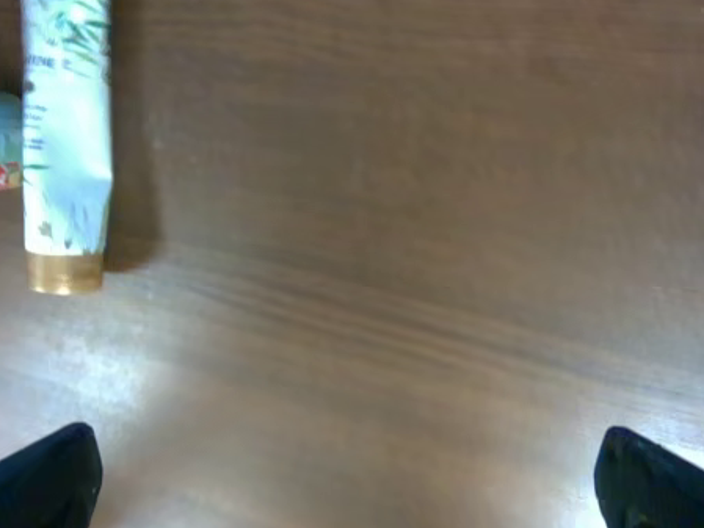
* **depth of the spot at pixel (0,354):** 44 cm
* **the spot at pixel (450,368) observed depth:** 32 cm
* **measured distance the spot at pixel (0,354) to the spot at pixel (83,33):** 29 cm
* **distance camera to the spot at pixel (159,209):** 35 cm
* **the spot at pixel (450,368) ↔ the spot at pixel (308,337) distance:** 10 cm
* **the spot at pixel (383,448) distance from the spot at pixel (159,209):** 23 cm
